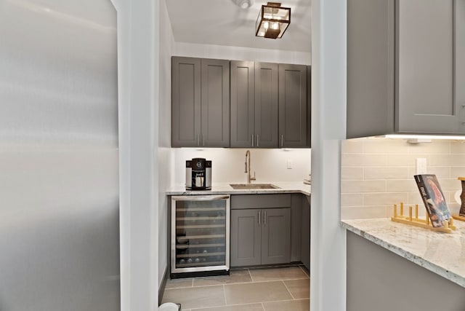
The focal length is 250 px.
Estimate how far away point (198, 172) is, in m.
2.885
